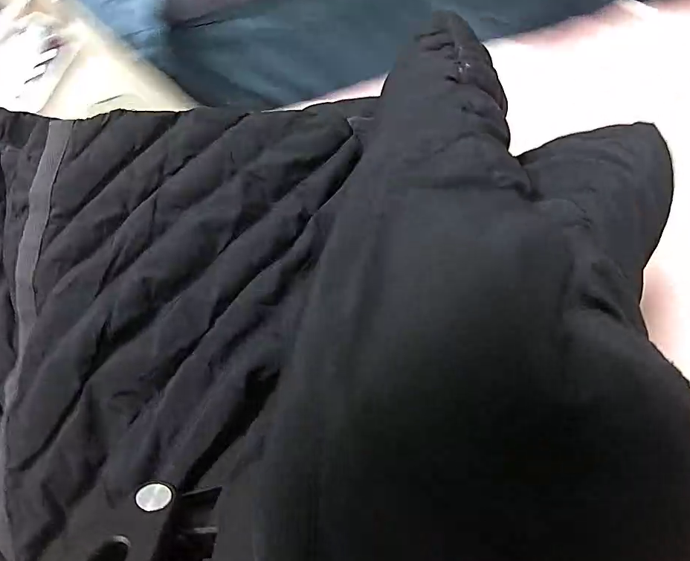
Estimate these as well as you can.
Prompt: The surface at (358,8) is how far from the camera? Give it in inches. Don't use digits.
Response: thirty-three inches

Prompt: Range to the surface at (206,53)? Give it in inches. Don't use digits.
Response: fifty inches

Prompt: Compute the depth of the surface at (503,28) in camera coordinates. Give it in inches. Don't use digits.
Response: twenty-nine inches

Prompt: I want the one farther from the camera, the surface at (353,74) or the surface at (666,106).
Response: the surface at (353,74)

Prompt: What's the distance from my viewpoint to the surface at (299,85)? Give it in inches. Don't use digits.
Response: fifty inches

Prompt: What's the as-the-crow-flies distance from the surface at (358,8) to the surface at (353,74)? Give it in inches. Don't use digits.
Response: eleven inches

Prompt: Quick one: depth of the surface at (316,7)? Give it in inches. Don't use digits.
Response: thirty-five inches

